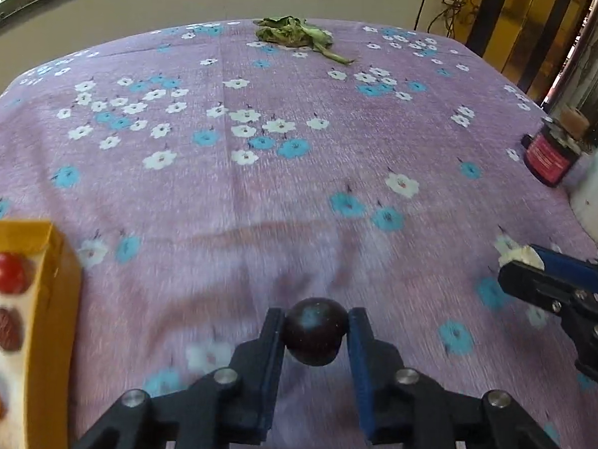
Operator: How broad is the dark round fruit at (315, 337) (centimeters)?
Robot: 2.4 cm
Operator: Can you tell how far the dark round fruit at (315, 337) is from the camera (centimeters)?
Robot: 10.9 cm
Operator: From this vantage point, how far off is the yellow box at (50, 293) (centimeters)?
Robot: 11.1 cm
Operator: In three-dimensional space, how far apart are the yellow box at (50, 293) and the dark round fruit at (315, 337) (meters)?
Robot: 0.134 m
